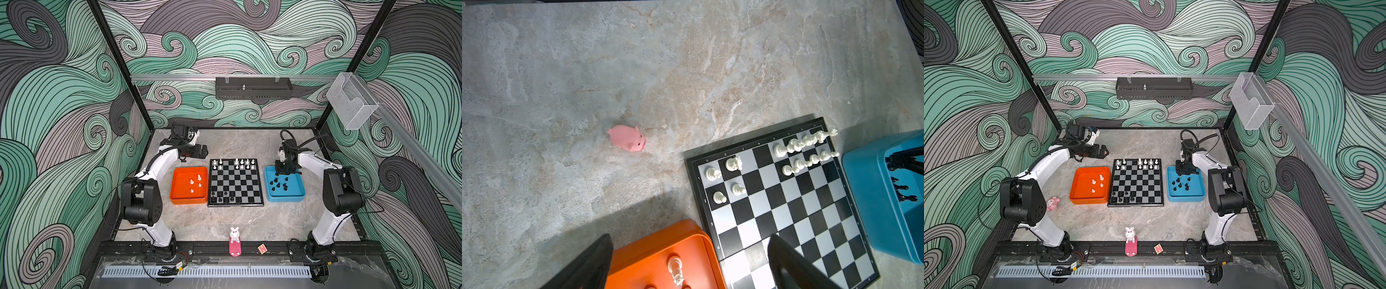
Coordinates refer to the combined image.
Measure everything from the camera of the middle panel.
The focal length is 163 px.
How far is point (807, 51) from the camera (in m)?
0.351
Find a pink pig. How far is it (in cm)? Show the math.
Position in the image: (627, 137)
Opposite edges: (625, 149), (628, 126)
Size in pixels = √((628 − 625)² + (149 − 126)²) = 23 px
Physical size ≈ 3.0 cm
Depth = focal length × physical size ÷ size in pixels = 163 × 3.0 ÷ 23 = 21.3 cm
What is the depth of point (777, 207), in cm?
26.0
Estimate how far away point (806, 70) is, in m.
0.342
